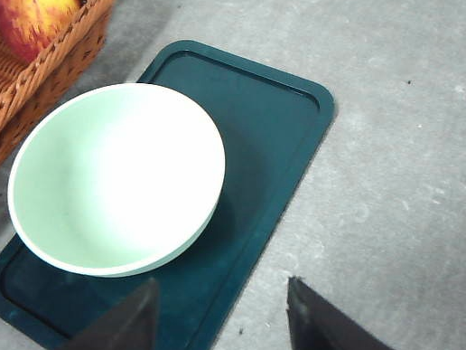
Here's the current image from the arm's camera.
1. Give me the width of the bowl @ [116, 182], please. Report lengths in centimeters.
13.1 centimeters
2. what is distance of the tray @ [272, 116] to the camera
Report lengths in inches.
12.8 inches
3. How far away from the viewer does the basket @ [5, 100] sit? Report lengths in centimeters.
28.1 centimeters
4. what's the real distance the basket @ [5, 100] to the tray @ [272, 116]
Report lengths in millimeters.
194 millimeters
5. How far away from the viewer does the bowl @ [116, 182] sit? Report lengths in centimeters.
30.1 centimeters
